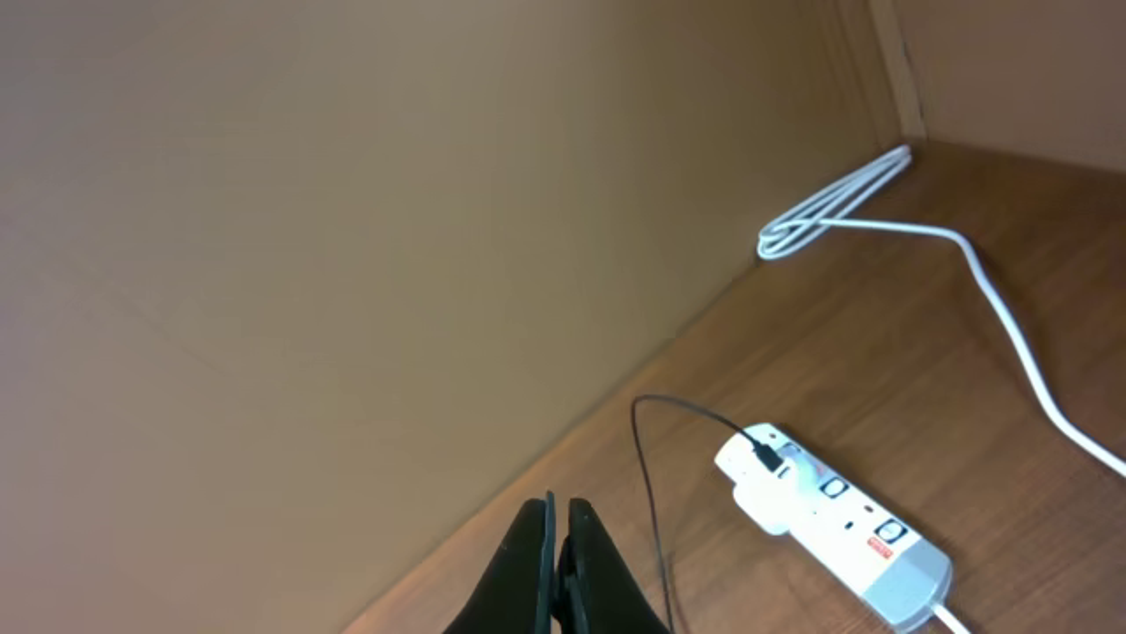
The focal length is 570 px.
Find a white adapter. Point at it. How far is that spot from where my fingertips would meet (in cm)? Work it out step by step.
Where the fingertips would meet: at (556, 525), depth: about 9.5 cm
White adapter: at (799, 501), depth: about 46.7 cm
Forward = object depth - fingertip depth = 46.7 - 9.5 = 37.2 cm
Right of the fingertips: about 19.9 cm
Down from the fingertips: about 11.8 cm
Straight-line distance = sqrt(forward^2 + right^2 + down^2) = sqrt(37.2^2 + 19.9^2 + 11.8^2) = 43.8 cm
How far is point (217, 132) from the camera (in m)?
0.463
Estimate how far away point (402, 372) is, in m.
0.620
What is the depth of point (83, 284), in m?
0.475
